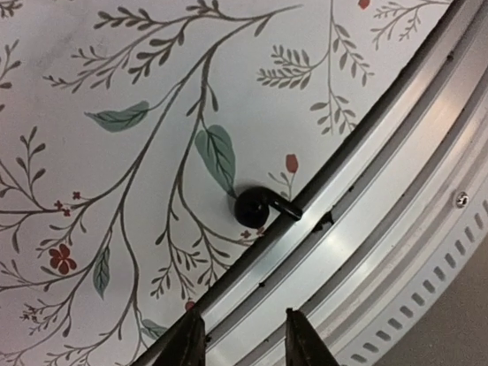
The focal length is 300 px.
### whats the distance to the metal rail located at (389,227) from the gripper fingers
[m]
The metal rail located at (389,227) is 0.097 meters away.

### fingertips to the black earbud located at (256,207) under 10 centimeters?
yes

